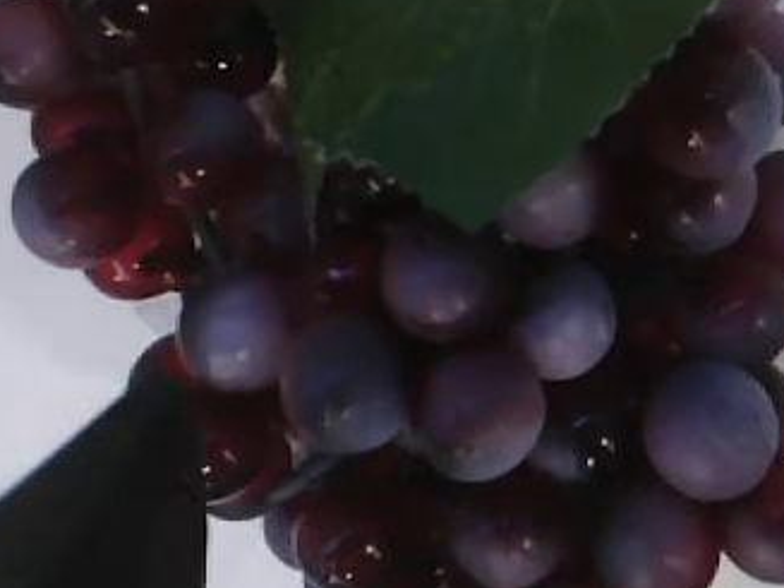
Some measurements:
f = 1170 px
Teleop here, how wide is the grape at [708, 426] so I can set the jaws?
Around 0.7 in
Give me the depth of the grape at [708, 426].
Around 6.3 in
